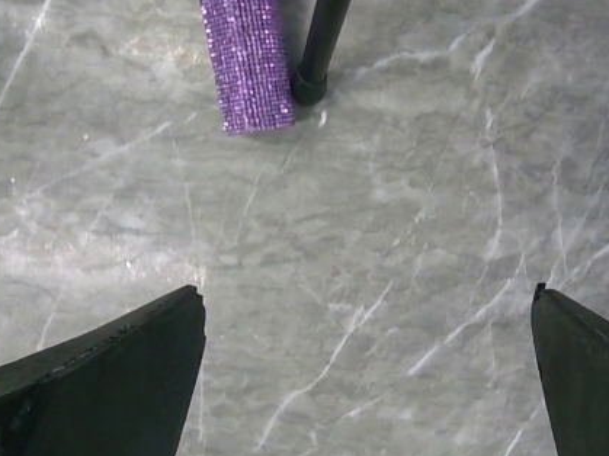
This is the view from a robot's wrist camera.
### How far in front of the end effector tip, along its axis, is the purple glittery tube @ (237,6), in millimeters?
169

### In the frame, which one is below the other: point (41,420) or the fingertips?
point (41,420)

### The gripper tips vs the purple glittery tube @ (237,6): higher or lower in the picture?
lower

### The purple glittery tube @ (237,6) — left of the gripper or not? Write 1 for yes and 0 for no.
1

